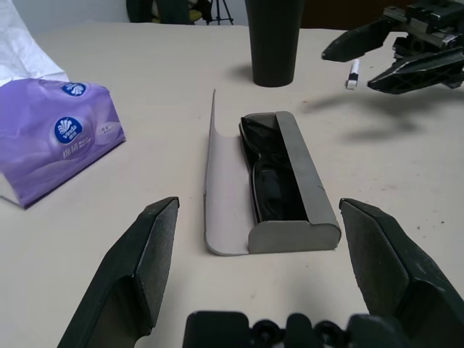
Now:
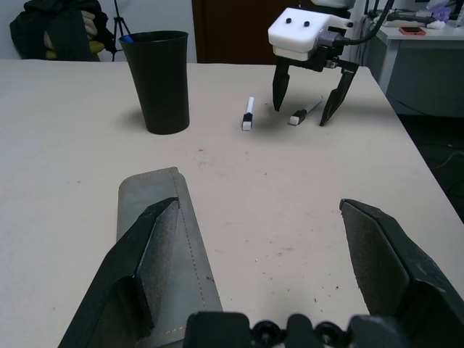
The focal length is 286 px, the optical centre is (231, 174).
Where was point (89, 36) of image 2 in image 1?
[190, 5]
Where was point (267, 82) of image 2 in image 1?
hidden
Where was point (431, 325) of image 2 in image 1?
on the gripper
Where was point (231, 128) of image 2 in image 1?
[335, 86]
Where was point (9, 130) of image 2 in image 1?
[138, 76]
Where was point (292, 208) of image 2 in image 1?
[398, 157]
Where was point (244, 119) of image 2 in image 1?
[350, 78]
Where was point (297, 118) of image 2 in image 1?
hidden
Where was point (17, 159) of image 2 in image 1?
[147, 98]
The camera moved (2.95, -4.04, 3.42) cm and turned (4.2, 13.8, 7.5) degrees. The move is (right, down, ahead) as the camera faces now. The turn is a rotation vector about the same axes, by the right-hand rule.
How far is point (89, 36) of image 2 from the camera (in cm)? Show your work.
In image 1: (190, 5)
Lens distortion: small
With the camera's turn undone = (190, 5) rotated by (-4.2, -13.8, -7.5) degrees = (97, 32)
Shift in x = 97 - 89 = 8 px, too small to triangulate
Depth by eye ≈ 146.8 cm
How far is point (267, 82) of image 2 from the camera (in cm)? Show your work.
In image 1: hidden, so can't triangulate
Depth by eye ≈ 54.7 cm
